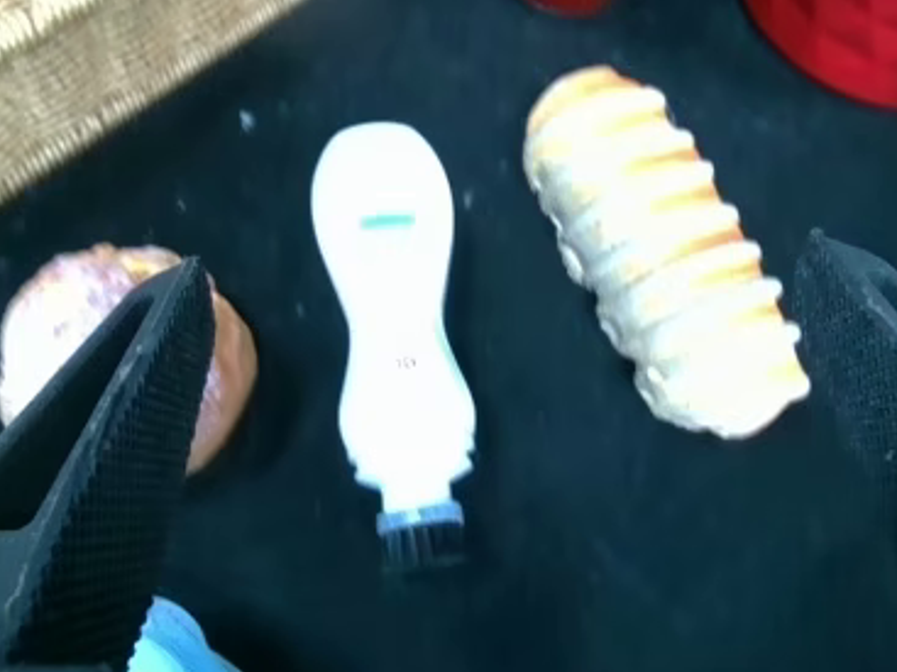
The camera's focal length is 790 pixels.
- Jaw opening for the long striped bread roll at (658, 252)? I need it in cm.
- The long striped bread roll at (658, 252): about 5.8cm.
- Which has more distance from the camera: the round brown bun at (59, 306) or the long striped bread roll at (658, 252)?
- The long striped bread roll.
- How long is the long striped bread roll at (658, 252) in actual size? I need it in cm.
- I make the long striped bread roll at (658, 252) about 14.5cm.
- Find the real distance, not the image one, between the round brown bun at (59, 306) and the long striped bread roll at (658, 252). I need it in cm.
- That's roughly 18.9cm.
